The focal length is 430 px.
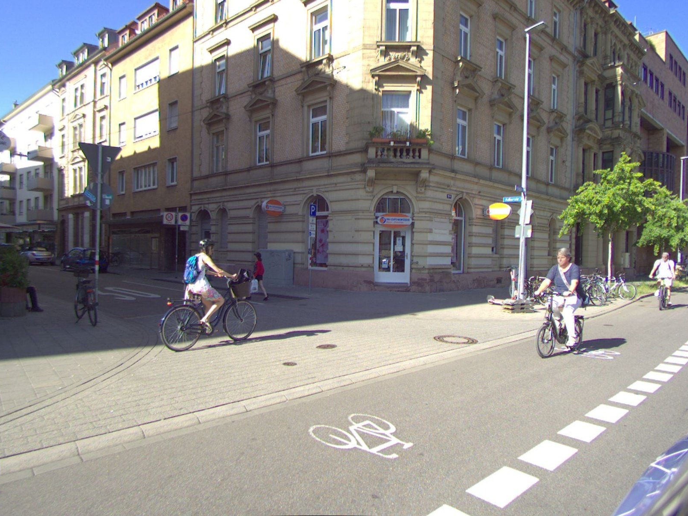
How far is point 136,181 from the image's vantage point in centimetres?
2805

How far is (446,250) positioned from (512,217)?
5.39 metres

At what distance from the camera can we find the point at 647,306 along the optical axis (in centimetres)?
1473

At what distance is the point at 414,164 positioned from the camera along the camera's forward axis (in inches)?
604

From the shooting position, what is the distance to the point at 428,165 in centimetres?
1540

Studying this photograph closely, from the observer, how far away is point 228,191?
21318 millimetres

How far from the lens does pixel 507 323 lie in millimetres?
9943

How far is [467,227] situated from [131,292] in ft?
44.6

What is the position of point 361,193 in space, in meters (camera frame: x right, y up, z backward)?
(0.66, 2.37, -16.24)

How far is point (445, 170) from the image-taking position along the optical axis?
16.6 metres

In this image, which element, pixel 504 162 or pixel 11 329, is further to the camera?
pixel 504 162

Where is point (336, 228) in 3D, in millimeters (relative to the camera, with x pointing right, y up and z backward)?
(-286, 1119, -16984)

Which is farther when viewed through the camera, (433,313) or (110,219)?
(110,219)

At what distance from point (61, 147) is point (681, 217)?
46297mm

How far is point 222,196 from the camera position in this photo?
852 inches

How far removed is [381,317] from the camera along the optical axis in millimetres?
10428

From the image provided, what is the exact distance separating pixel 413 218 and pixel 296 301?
18.9ft

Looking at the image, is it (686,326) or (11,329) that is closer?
(11,329)

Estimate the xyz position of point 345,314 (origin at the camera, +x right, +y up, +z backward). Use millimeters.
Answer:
(20, -1362, -10675)

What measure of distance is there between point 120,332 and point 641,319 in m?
12.3

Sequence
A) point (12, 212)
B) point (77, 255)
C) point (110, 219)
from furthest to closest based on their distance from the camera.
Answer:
1. point (12, 212)
2. point (110, 219)
3. point (77, 255)

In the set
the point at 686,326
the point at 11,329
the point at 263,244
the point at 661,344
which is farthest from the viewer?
the point at 263,244

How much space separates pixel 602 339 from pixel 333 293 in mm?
8533
